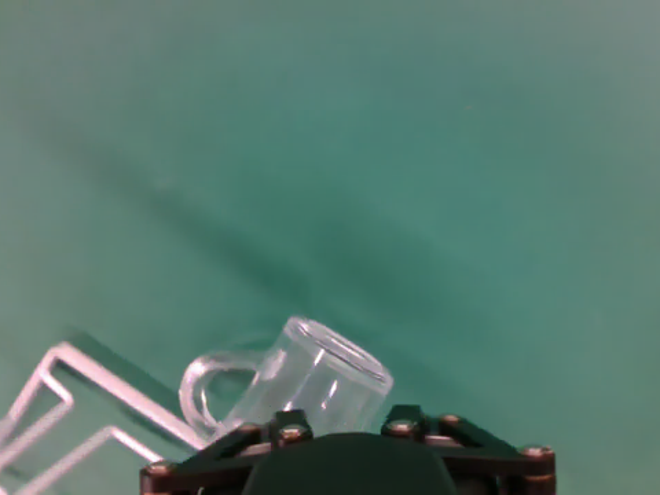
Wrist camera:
Input: Tell me how far it is between the spot at (x=182, y=377) and the spot at (x=476, y=51). (Unit: cm) Reply in plain English.
Output: Just about 27.5 centimeters.
Input: depth from camera for the spot at (x=182, y=377)
(Unit: cm) Reply in plain English.
Output: I'd say 41.0 centimeters.
Input: Quick one: depth of the spot at (x=633, y=68)? (Unit: cm) Reply in plain English.
Output: 36.2 centimeters, roughly.
Input: Estimate the camera's range to the spot at (x=476, y=51). (Unit: cm) Reply in plain English.
Output: Roughly 36.5 centimeters from the viewpoint.
